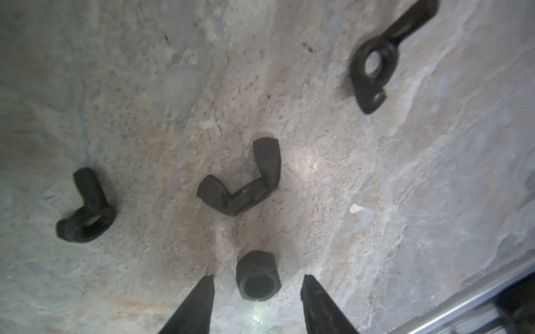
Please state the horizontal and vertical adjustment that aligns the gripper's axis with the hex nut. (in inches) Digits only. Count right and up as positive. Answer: [-0.1, 0.3]
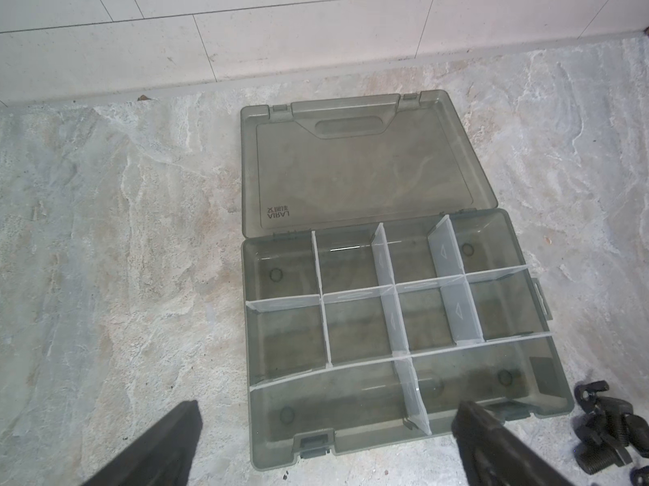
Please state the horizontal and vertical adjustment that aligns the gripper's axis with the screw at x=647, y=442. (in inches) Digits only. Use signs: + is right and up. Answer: [12.5, -7.5]
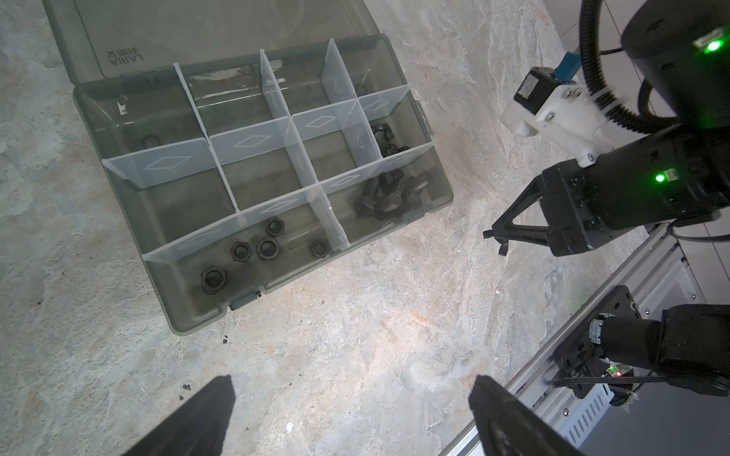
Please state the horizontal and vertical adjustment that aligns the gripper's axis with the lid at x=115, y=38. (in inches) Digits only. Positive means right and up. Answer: [-9.0, 5.5]
